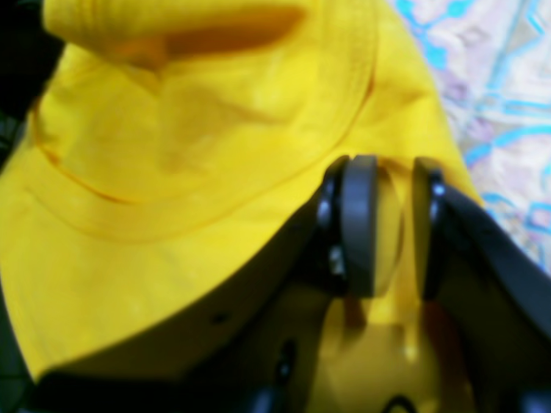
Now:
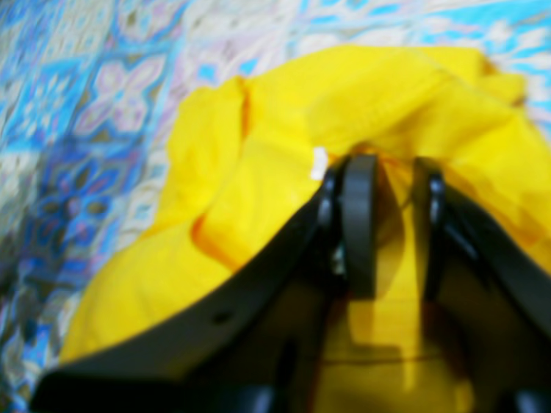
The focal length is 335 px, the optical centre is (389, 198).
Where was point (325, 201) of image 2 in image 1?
on the gripper
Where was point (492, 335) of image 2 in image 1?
on the gripper
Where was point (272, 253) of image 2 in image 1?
on the gripper
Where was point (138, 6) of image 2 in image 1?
out of view
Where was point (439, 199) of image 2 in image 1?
on the gripper
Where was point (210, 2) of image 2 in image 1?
out of view
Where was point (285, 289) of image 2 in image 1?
on the gripper
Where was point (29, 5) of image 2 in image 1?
out of view
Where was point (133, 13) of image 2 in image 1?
out of view
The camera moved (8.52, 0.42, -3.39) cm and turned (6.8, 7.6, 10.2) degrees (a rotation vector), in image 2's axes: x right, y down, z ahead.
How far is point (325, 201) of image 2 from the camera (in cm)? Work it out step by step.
In image 1: it moves with the camera, so can't triangulate
Depth ≈ 9.4 cm
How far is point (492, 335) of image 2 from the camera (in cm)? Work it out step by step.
In image 1: it moves with the camera, so can't triangulate
Depth ≈ 7.0 cm
